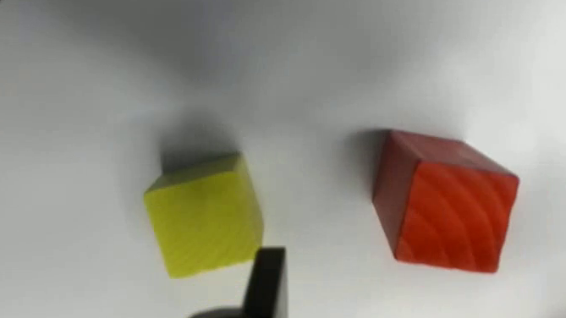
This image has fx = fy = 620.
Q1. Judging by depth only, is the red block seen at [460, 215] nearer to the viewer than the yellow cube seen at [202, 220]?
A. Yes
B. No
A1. A. Yes

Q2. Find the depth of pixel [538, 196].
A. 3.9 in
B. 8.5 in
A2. B. 8.5 in

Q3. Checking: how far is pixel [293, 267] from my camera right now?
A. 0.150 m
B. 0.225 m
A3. B. 0.225 m

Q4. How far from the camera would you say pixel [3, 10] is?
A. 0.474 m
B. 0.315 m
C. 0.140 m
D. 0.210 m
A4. D. 0.210 m

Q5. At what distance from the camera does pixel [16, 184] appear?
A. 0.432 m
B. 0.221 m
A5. B. 0.221 m

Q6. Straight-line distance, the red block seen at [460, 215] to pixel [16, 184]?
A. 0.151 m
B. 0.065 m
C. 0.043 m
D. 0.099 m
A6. A. 0.151 m

